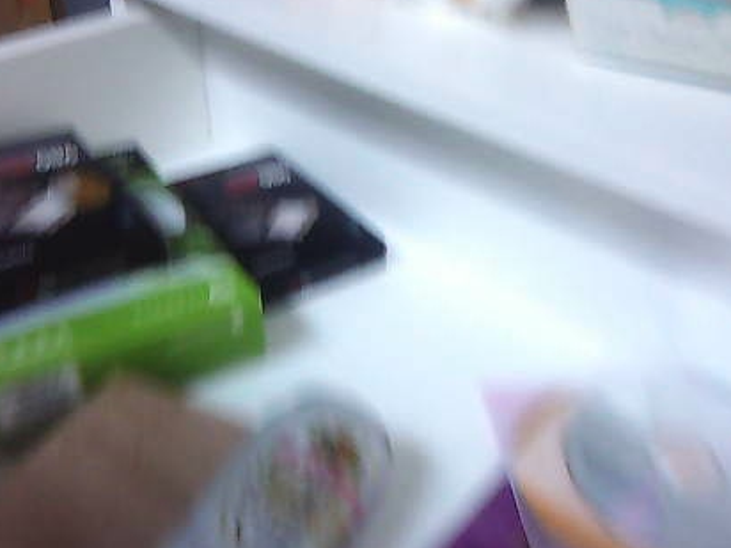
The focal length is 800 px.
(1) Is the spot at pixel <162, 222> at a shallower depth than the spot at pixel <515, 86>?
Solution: No.
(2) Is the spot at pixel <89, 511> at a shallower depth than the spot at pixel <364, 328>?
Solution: Yes.
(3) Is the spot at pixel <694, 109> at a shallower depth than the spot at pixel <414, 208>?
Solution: Yes.
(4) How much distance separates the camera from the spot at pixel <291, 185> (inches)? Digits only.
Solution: 22.1
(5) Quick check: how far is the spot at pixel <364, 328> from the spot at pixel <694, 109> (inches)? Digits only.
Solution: 8.5
